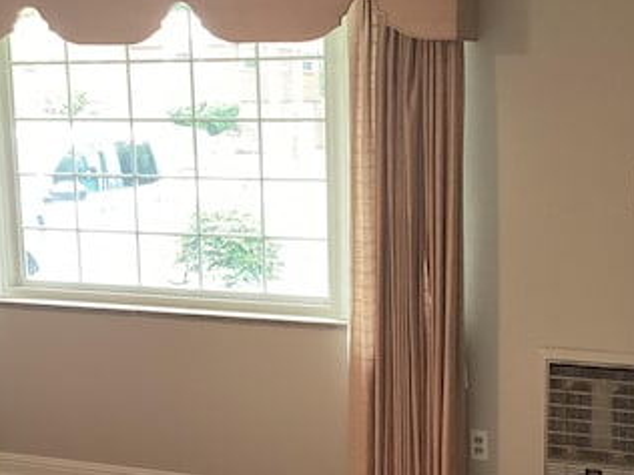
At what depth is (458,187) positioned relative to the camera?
137 inches

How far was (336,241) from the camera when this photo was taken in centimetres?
392

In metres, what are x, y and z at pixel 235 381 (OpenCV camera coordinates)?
(-0.30, 0.54, 4.03)

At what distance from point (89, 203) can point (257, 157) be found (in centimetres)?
77

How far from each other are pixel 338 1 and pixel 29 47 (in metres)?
1.44

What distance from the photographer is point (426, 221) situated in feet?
11.6

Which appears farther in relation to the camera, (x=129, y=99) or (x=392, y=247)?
(x=129, y=99)

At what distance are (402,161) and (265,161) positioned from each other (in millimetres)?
670

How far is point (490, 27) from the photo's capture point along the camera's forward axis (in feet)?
11.5

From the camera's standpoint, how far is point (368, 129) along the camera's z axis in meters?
3.58

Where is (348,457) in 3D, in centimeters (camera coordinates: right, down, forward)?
(11, 78, 378)

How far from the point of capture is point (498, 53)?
11.5 feet

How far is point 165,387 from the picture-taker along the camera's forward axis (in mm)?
4162

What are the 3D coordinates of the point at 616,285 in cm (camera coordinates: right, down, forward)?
(96, 15, 341)

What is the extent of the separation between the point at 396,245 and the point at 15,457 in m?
1.96

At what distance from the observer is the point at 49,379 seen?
439 cm

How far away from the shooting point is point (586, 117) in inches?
134

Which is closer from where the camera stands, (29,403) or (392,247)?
(392,247)

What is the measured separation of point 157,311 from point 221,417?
1.54 ft

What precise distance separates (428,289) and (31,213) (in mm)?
1793
